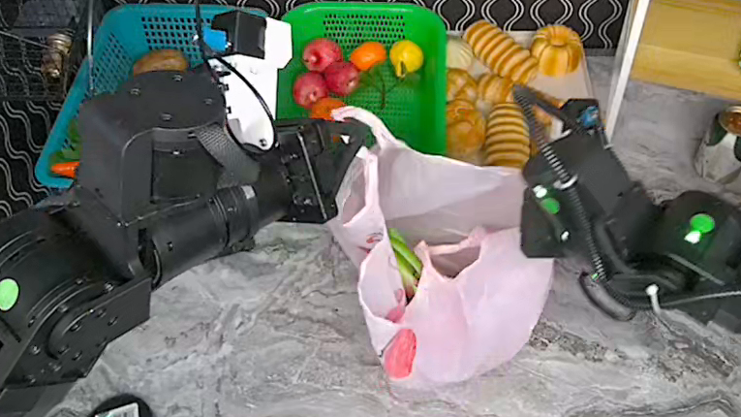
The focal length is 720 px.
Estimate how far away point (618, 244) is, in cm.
53.7
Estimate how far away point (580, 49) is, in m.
1.201
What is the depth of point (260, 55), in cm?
48.6
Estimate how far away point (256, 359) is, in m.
0.897
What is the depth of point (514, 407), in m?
0.864
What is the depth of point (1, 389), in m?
0.352
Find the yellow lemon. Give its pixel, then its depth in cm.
(405, 56), 115.9 cm
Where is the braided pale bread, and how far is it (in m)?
(463, 88), 1.131 m
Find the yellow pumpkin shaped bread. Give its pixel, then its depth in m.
(557, 50), 1.179 m
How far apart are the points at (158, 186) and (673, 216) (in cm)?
35.3
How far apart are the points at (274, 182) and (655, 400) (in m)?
0.623
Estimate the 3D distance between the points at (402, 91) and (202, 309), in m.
0.439
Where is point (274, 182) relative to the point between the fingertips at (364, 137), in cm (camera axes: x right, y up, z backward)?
-5.2, -2.9, 9.8
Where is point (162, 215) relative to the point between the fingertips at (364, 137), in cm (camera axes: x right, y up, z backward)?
-10.0, -4.2, 17.0
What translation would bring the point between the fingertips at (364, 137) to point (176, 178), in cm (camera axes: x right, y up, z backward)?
-8.6, -2.0, 18.6
